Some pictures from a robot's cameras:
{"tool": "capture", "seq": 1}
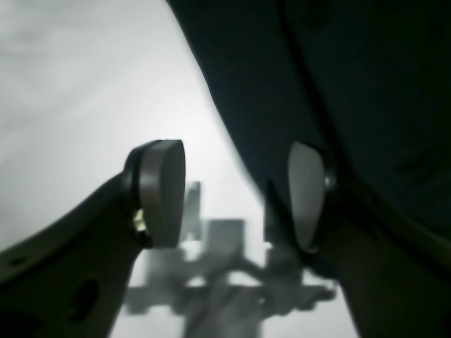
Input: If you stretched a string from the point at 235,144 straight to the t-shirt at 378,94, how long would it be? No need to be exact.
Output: 118 mm.
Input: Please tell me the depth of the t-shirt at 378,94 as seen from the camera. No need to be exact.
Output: 195 mm.
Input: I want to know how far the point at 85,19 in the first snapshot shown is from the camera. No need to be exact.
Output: 211 mm.
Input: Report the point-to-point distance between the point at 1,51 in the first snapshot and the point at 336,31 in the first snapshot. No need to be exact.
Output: 275 mm.
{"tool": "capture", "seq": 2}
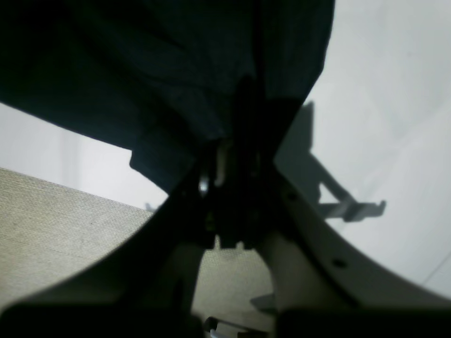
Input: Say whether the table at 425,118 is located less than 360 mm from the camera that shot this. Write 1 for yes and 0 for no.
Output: 1
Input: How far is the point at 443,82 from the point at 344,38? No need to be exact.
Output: 75 mm.
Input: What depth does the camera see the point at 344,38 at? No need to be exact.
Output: 150 mm.
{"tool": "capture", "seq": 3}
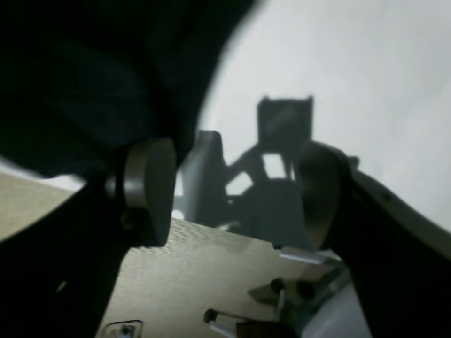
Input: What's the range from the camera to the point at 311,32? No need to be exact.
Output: 159 mm.
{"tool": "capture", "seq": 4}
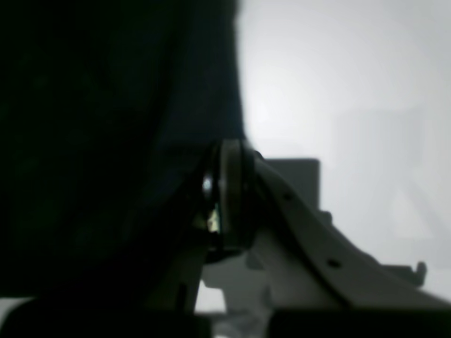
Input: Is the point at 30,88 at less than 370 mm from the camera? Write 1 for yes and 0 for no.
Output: 1
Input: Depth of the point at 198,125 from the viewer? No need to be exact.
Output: 156 mm.
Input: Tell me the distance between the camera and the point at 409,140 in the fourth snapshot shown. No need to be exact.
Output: 141 mm.
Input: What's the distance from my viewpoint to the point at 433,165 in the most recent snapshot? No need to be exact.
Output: 139 mm.
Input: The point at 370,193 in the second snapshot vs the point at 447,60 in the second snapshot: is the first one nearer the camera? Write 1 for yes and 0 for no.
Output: 0
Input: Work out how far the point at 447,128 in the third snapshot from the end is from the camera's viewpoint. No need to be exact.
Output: 175 mm.
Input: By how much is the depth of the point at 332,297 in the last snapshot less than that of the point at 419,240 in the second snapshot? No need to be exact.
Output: 172 mm.
